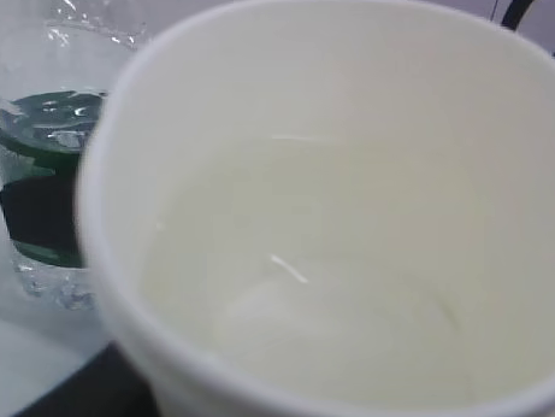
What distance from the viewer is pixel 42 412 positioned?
0.072 meters

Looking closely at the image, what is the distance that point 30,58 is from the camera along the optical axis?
19.7cm

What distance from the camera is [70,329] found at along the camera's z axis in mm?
241

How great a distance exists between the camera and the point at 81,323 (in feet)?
0.803

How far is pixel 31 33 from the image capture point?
195 millimetres

